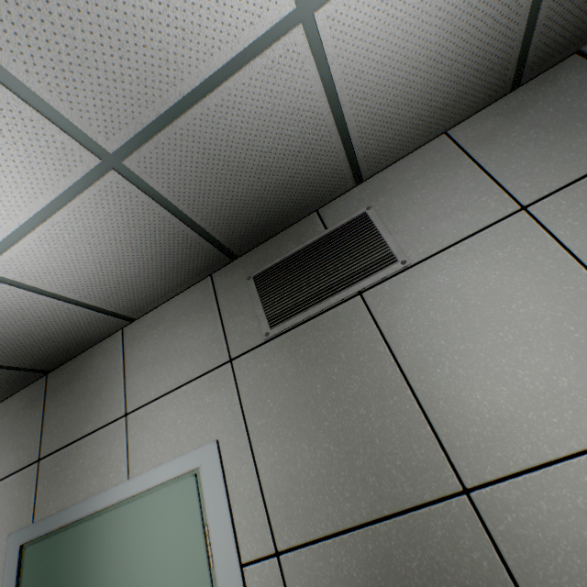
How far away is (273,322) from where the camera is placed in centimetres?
184

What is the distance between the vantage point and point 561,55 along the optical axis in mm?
1632

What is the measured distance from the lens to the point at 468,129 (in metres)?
1.77

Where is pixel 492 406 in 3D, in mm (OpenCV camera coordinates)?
(860, 488, 1266)

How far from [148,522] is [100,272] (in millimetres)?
1512

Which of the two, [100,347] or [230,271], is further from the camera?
[100,347]

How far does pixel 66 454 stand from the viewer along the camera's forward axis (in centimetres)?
218

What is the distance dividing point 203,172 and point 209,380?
4.09 feet

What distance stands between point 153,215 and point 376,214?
130 centimetres

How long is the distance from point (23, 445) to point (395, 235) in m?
3.32

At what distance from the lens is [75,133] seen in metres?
1.19

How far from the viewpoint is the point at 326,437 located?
1493mm

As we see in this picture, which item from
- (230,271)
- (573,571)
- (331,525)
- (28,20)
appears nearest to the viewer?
(28,20)

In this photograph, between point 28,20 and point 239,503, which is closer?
point 28,20

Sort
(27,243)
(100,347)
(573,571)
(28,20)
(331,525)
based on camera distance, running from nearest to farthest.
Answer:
(28,20), (573,571), (331,525), (27,243), (100,347)

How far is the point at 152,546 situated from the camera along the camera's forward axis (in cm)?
165

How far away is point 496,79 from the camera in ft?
5.32

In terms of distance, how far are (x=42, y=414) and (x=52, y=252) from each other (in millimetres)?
1691

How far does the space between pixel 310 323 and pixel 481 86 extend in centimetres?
163

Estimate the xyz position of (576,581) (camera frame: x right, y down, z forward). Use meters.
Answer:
(0.97, 0.99, 1.01)

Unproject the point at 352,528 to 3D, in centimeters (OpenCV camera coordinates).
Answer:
(27, 106, 132)

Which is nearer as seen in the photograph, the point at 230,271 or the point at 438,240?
the point at 438,240

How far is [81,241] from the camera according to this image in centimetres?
160
